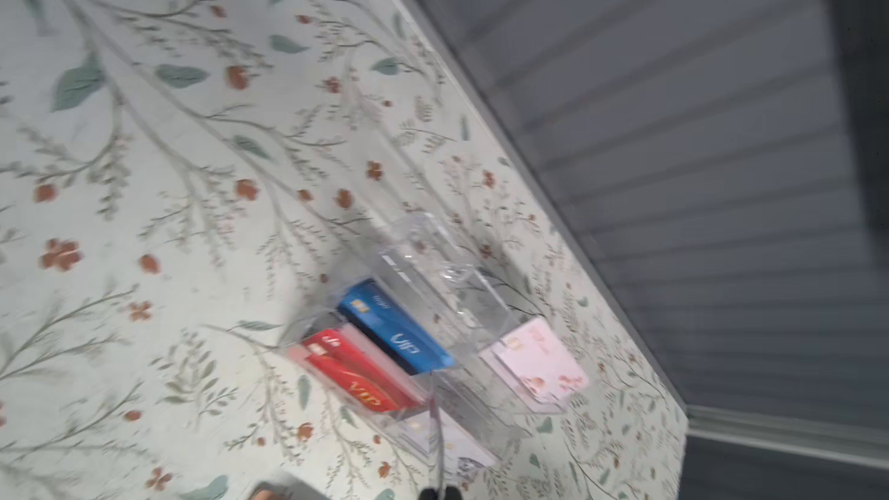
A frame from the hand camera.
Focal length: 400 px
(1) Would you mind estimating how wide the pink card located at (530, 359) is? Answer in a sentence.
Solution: The pink card located at (530, 359) is approximately 5.3 cm in width.
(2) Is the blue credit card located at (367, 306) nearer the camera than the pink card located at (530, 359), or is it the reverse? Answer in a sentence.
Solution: Checking the blue credit card located at (367, 306) against the pink card located at (530, 359), the one with less depth is the blue credit card.
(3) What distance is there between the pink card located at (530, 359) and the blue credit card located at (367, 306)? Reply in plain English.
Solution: Straight-line distance, the pink card located at (530, 359) to the blue credit card located at (367, 306): 13.8 cm.
